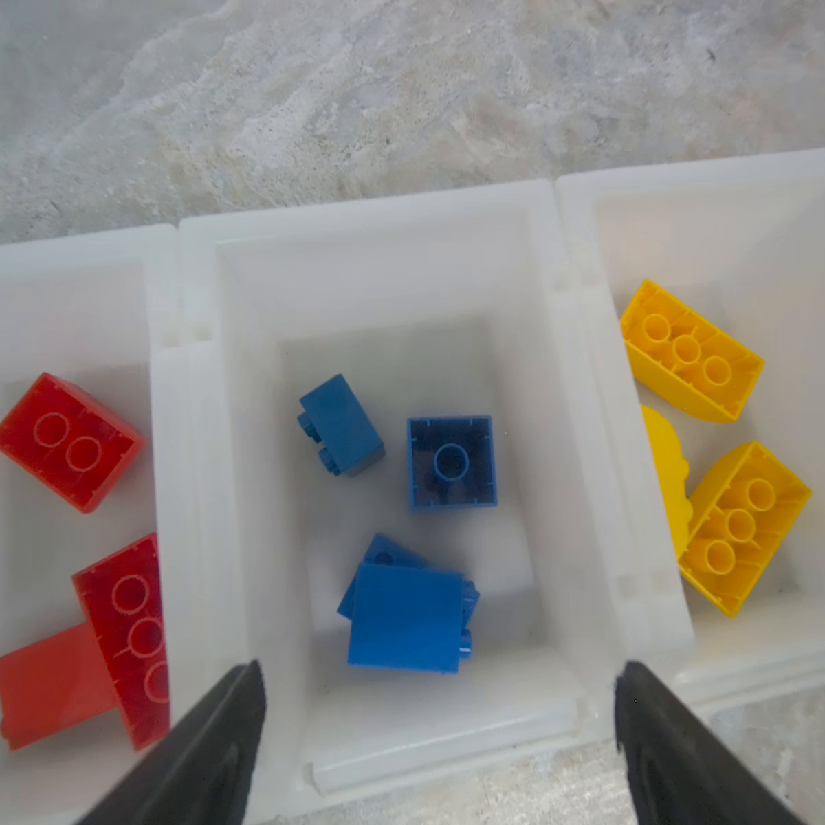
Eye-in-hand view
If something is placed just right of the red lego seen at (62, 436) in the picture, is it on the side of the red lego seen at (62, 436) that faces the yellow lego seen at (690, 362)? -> Yes
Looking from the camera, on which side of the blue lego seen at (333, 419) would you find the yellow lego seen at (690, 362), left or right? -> Right
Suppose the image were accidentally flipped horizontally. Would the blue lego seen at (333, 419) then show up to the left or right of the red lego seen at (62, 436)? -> Left
